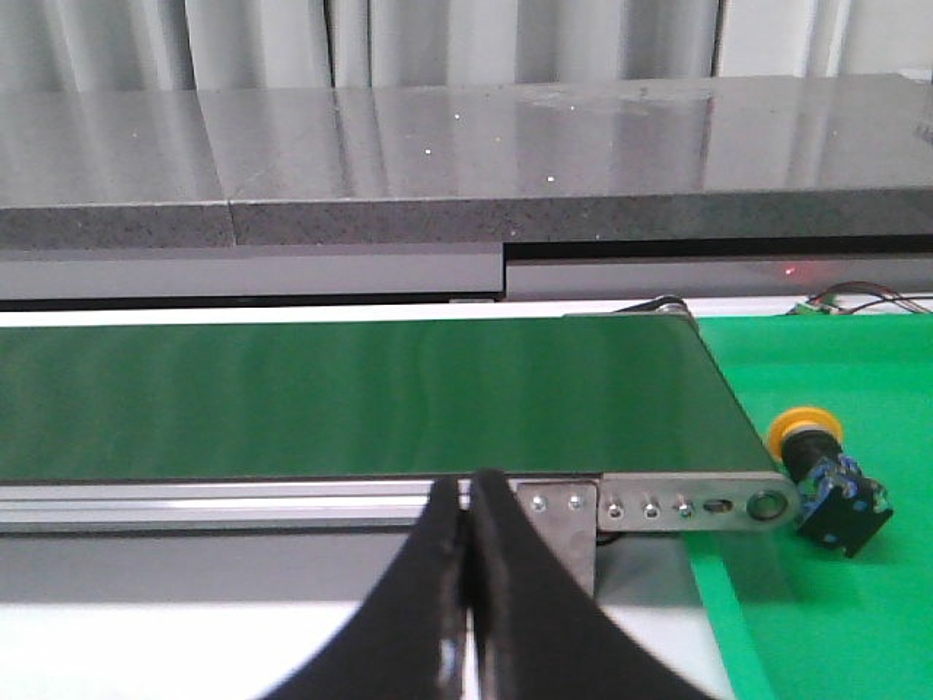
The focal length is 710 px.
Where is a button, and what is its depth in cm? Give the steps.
Pixel: (822, 480)
Opposite edges: (777, 418), (865, 544)
Size in pixels = √((865 − 777)² + (544 − 418)²) = 154 px
Actual size ≈ 8.1 cm
Distance = focal length × actual size ÷ size in pixels = 710 × 8.1 ÷ 154 = 37.3 cm
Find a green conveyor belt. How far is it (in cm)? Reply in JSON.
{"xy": [350, 394], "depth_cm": 37.0}
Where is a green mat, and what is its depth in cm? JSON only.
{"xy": [831, 613], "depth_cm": 31.5}
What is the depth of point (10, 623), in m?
0.34
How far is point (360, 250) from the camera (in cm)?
61.1
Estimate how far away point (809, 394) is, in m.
0.47
